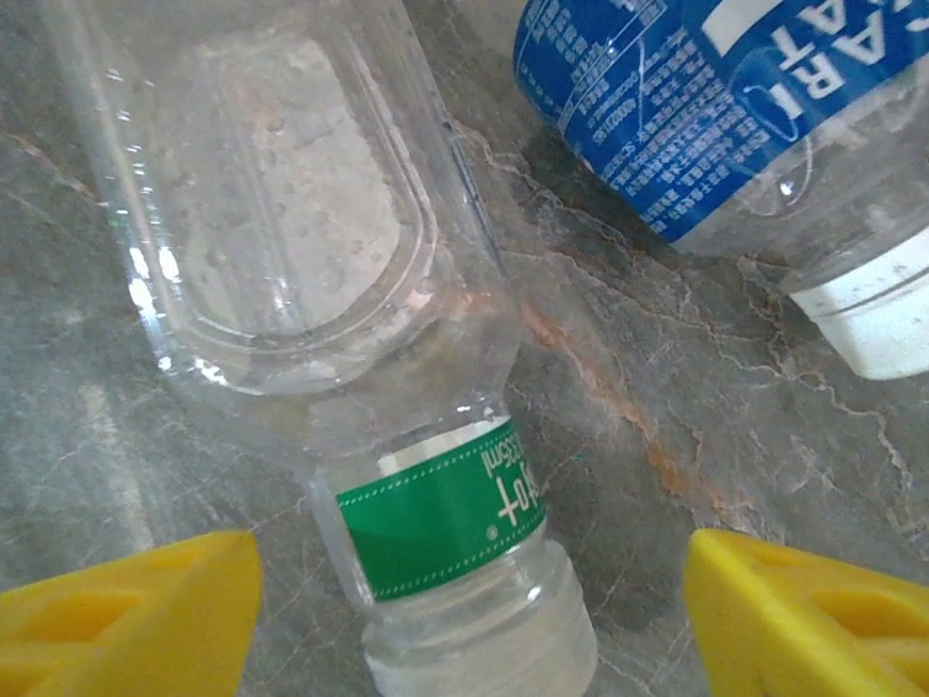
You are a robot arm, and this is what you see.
In gripper terms, how much left/right and up/down until the tool tip points at the white cap near <868, 311>? A rough figure will do.

The move is 7 cm right and 4 cm up.

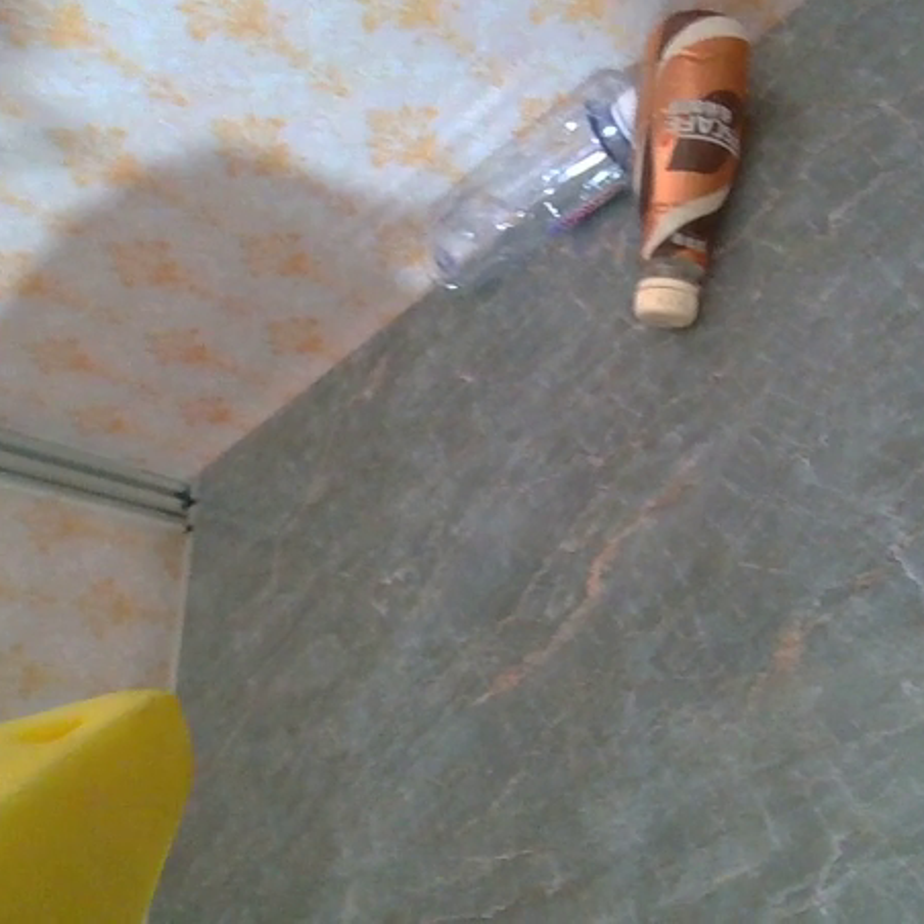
In gripper terms, how much left/right and up/down until the tool tip points at the brown bottle near <700, 50>? A rough figure will do.

The move is 6 cm right and 7 cm up.

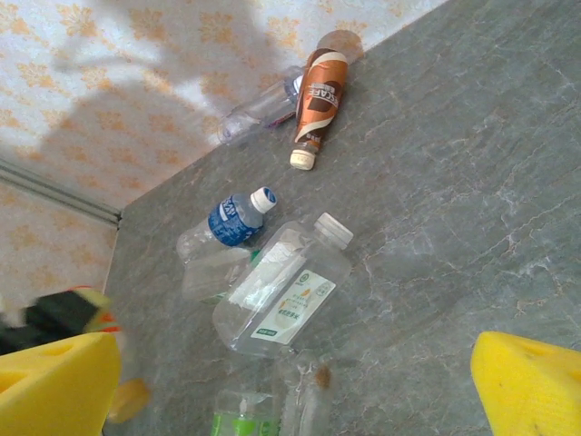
In gripper terms, how much left/right and up/down until the tool tip points at the red-and-gold labelled bottle near <325, 70>? A rough figure will do.

The move is 4 cm right and 4 cm up.

